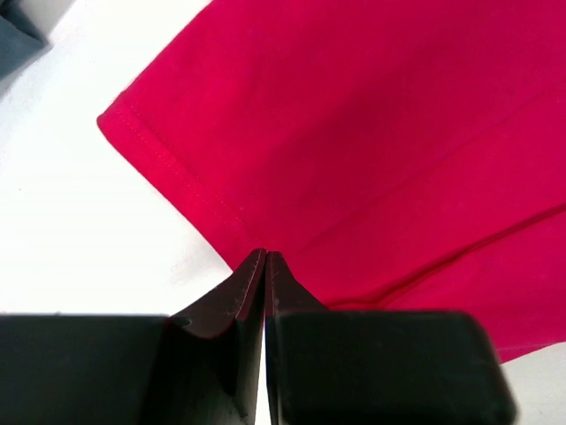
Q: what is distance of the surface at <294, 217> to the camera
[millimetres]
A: Around 187mm.
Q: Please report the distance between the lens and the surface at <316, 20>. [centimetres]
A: Maybe 14.8cm.
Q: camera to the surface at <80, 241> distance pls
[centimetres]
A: It's 21.5cm away.
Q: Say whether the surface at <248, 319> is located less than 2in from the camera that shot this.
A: No.
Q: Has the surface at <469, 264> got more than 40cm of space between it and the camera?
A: No.
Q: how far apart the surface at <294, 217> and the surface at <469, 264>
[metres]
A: Best guess: 0.096m.
